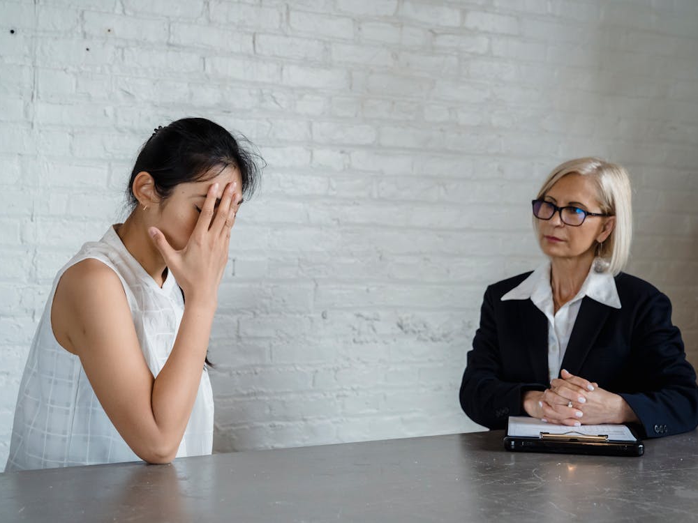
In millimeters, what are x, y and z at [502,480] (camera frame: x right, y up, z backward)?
(261, -373, -1251)

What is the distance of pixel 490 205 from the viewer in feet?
9.23

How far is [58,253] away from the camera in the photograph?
2.24 m

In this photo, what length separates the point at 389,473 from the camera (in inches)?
49.9

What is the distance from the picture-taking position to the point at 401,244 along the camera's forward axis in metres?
2.70

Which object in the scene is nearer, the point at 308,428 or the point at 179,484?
the point at 179,484

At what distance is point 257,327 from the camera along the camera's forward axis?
8.26ft

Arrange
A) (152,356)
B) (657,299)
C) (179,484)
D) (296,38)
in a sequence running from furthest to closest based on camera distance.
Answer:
(296,38) → (657,299) → (152,356) → (179,484)

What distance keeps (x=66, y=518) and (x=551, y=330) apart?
1401 mm

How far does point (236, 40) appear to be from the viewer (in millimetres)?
2419

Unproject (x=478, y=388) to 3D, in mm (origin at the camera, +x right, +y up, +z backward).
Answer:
(345, -340, -1962)

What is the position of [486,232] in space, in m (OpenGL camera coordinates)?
(0.53, 0.11, -2.81)

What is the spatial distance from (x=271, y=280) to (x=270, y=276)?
2cm

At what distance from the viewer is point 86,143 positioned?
2.26m

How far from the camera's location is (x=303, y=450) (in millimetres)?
1398

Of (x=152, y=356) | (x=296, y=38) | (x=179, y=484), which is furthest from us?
(x=296, y=38)

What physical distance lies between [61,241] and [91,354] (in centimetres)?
103

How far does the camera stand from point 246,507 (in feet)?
3.53

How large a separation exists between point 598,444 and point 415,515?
544 millimetres

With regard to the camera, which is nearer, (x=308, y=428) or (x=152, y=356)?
(x=152, y=356)

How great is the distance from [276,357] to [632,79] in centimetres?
183

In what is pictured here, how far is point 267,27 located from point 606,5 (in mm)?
1417

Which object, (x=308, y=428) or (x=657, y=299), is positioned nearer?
(x=657, y=299)
